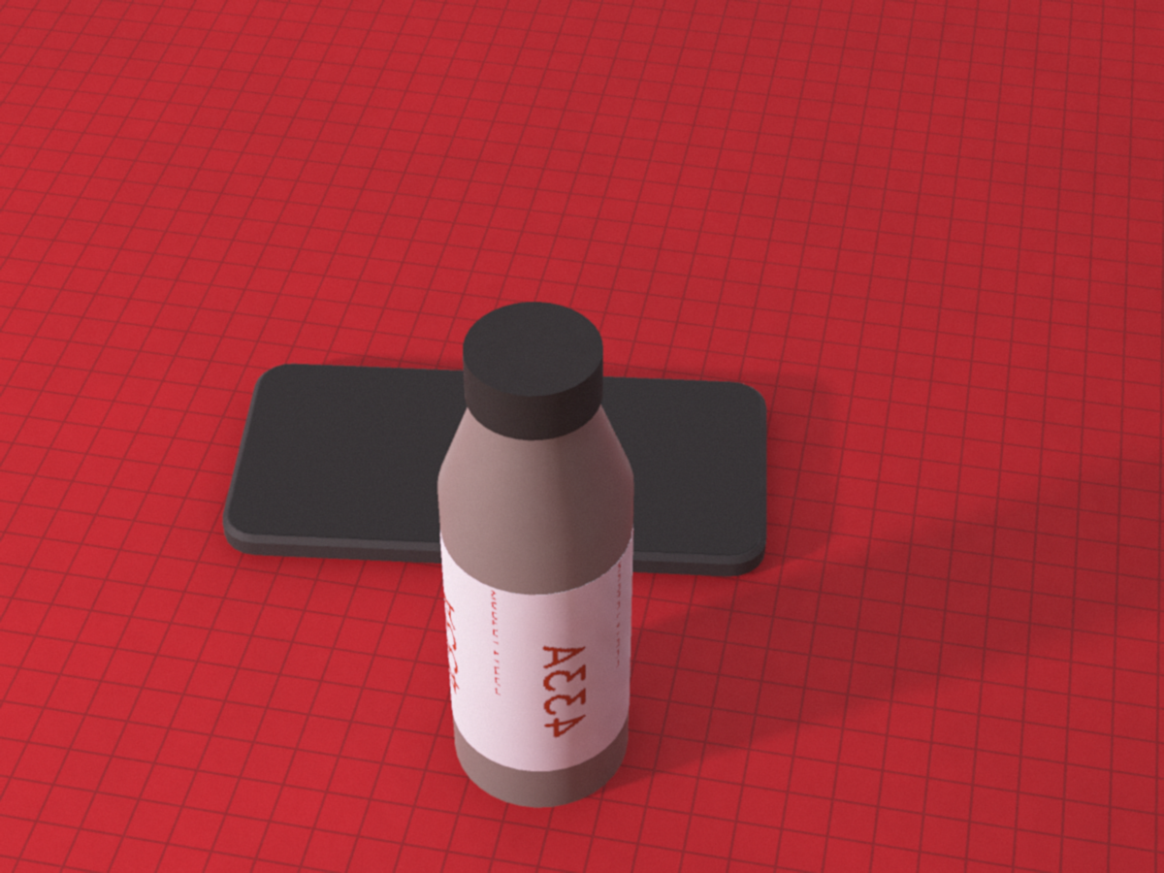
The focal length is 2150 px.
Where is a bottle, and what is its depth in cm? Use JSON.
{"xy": [537, 561], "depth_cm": 47.2}
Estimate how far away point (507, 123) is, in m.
0.739
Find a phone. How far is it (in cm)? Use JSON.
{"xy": [397, 431], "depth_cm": 61.9}
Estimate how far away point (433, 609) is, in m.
0.582
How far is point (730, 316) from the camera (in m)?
0.667
